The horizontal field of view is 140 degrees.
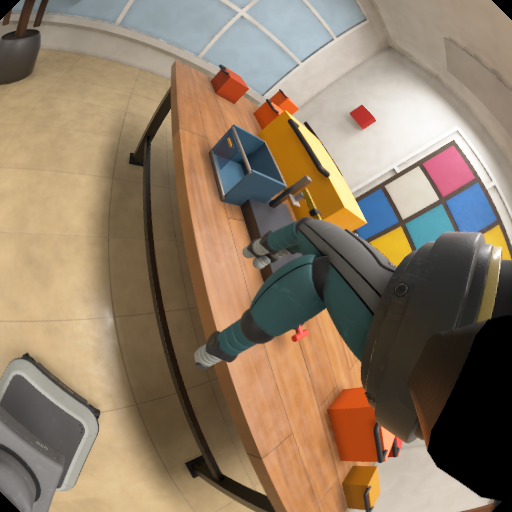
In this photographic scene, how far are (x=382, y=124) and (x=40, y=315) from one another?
4.052m

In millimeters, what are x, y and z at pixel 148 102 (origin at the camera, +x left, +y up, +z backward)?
(1160, 1656, -1626)

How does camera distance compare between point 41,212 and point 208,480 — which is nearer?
point 208,480

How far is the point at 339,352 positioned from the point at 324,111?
3826 millimetres

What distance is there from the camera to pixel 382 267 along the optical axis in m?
0.060

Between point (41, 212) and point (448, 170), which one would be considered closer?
point (41, 212)

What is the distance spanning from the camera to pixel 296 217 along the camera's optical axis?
0.820 metres

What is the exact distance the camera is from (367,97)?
239.7 centimetres

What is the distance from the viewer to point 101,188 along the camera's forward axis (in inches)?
40.34

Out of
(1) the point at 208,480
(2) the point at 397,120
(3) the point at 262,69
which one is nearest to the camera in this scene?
(1) the point at 208,480

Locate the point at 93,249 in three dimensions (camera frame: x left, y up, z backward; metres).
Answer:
(0.868, 0.035, -0.886)

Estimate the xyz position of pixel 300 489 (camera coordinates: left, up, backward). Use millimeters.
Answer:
(-114, -597, -284)

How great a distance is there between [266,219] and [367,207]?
2.426m

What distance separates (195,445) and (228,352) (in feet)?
4.053

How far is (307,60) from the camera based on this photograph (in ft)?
7.364

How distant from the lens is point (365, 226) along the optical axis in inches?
97.73

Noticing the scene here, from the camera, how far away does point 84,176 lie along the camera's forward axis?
0.950 meters

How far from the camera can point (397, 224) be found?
219.6cm

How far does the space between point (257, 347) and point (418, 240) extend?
2.537 m

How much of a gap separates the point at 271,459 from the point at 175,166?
779 millimetres

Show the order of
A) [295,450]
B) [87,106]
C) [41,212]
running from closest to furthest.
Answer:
[295,450], [41,212], [87,106]

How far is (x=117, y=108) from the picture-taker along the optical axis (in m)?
1.301

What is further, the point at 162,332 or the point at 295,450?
the point at 162,332
